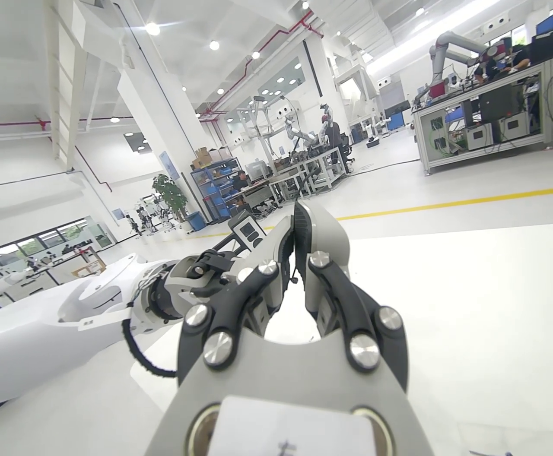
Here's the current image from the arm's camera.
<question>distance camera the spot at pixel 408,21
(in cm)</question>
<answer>The spot at pixel 408,21 sits about 504.6 cm away.</answer>
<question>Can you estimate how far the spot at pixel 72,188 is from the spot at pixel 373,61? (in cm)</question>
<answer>935.1 cm</answer>
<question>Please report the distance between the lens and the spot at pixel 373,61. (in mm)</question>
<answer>It's about 5725 mm away.</answer>
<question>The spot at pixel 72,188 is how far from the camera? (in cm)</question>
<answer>It's about 535.3 cm away.</answer>
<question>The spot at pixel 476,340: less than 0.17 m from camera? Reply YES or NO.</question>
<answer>NO</answer>
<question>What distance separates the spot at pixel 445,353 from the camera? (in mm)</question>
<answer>The spot at pixel 445,353 sits about 288 mm away.</answer>
